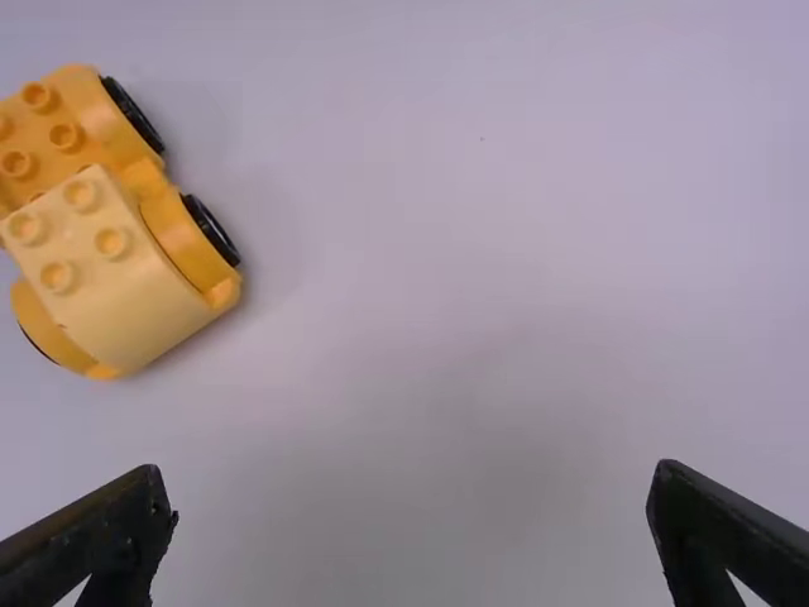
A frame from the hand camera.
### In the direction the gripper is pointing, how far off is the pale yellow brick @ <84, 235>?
Approximately 0.057 m

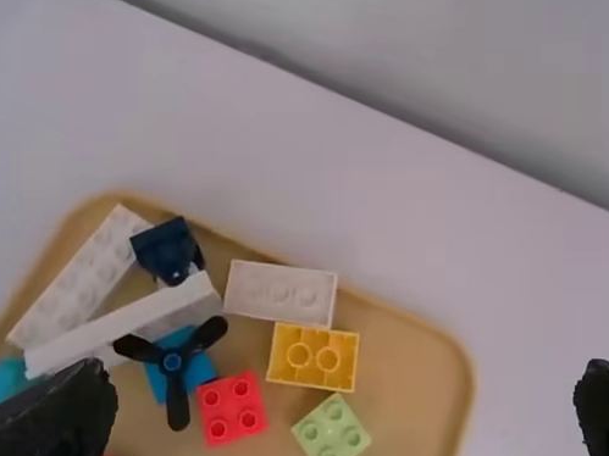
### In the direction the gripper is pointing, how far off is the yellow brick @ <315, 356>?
Approximately 0.134 m

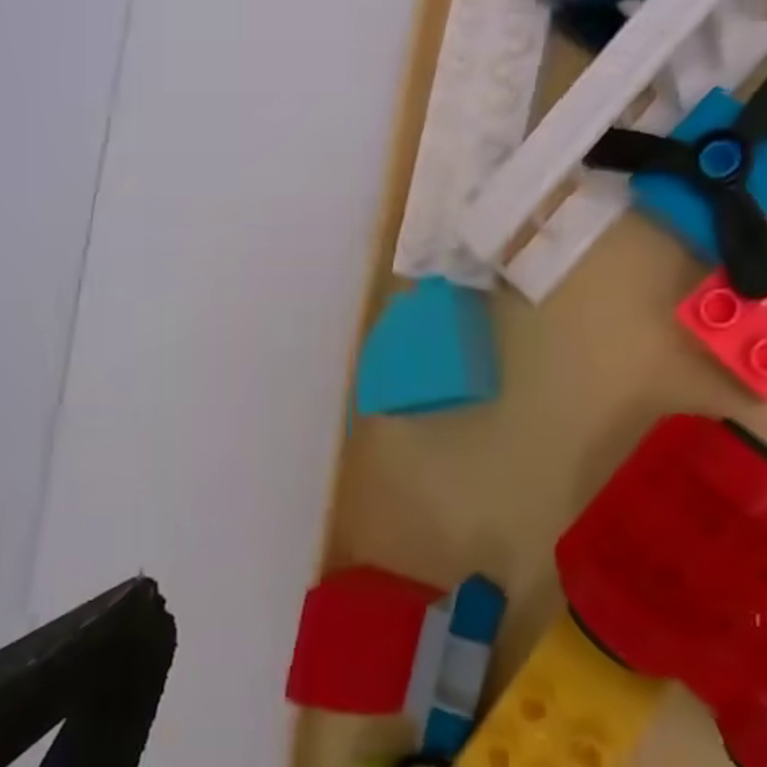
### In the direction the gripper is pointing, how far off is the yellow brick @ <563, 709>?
Approximately 0.040 m

